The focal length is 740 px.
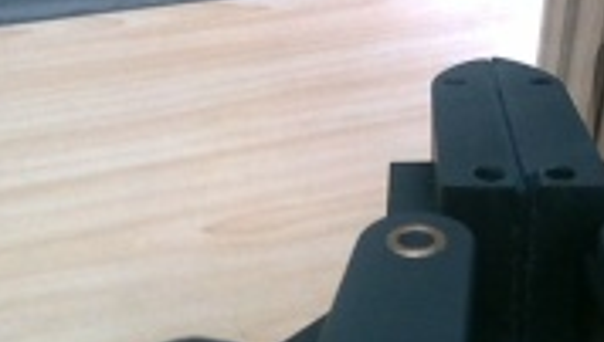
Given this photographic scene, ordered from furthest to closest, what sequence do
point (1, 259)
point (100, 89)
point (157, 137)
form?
point (100, 89) → point (157, 137) → point (1, 259)

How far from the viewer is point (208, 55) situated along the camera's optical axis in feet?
1.37

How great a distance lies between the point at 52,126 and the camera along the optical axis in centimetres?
37.9

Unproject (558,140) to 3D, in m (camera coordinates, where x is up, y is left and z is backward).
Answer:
(0.004, -0.031, -0.086)

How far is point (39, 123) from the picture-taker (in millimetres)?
381

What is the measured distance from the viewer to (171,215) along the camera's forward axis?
0.34m

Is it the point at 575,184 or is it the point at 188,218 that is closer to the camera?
the point at 575,184

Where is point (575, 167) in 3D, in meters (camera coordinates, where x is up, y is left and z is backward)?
(0.000, -0.031, -0.080)

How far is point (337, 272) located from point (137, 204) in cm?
9.6

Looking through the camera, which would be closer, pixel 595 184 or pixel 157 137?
pixel 595 184

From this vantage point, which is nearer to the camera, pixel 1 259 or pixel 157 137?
pixel 1 259

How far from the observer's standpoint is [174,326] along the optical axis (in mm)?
297

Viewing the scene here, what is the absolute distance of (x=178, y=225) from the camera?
331 mm

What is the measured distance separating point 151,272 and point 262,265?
0.146ft

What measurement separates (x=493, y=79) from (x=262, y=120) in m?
0.27

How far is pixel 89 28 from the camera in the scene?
43.7cm

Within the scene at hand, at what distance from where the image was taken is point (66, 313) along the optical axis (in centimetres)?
30.4

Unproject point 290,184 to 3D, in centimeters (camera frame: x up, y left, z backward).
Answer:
(-0.6, 0.4, -34.6)

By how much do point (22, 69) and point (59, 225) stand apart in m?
0.12

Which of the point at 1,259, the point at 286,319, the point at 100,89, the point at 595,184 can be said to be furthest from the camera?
the point at 100,89

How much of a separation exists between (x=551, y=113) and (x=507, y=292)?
2.6 cm

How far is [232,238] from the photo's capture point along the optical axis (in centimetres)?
32.5

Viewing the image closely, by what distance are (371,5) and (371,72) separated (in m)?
0.07
